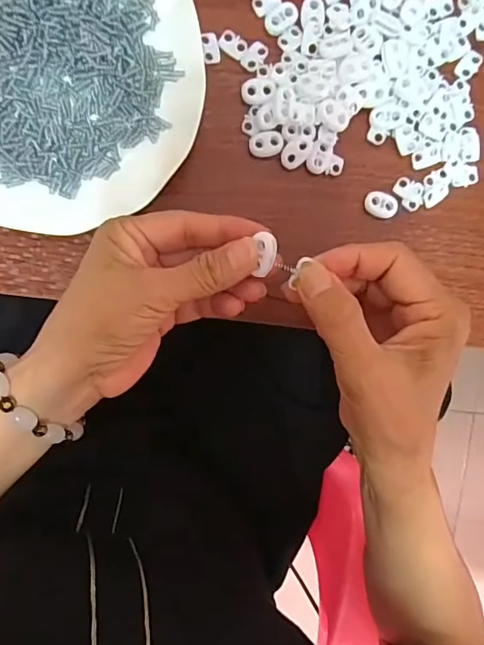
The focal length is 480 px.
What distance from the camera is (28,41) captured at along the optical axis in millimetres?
305

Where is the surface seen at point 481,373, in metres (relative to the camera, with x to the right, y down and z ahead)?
(0.464, 0.104, 0.968)

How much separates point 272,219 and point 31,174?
0.526ft

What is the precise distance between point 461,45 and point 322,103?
0.348 ft

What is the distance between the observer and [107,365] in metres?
0.236

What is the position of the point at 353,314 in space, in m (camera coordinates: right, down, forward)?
(0.052, -0.003, 0.236)

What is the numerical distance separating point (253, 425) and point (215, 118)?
0.840ft

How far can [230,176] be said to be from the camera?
1.109 feet

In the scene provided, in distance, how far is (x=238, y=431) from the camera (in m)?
0.435

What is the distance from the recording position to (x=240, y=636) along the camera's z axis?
1.201 feet

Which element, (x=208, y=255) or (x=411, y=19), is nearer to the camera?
(x=208, y=255)

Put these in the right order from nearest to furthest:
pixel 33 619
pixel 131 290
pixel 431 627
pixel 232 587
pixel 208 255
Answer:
pixel 131 290 → pixel 208 255 → pixel 33 619 → pixel 431 627 → pixel 232 587

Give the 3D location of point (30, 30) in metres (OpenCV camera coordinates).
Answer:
(-0.130, -0.176, 0.304)

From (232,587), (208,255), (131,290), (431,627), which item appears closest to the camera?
(131,290)

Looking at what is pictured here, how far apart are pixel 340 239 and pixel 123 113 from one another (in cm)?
16.6

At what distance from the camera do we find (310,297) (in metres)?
0.243

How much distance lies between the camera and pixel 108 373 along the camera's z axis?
0.244 m

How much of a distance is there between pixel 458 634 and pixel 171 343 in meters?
0.303

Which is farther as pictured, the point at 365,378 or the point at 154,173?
the point at 154,173

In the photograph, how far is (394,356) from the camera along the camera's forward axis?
0.238 metres

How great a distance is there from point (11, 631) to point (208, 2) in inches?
16.69

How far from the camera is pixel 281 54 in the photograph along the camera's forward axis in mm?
338
